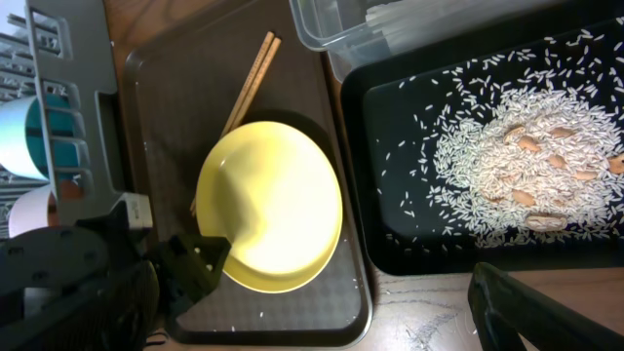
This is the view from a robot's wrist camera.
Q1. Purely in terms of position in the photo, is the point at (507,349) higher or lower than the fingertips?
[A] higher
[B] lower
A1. B

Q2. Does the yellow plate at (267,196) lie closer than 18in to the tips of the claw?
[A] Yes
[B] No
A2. A

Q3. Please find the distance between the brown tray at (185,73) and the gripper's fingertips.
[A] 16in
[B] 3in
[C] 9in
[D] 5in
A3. A

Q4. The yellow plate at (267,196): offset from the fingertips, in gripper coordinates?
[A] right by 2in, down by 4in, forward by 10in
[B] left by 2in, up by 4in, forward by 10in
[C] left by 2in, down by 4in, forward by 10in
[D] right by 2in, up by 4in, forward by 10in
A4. C

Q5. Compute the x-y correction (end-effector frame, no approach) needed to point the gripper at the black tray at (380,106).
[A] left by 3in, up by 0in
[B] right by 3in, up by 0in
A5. B

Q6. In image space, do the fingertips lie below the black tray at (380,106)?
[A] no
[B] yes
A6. B

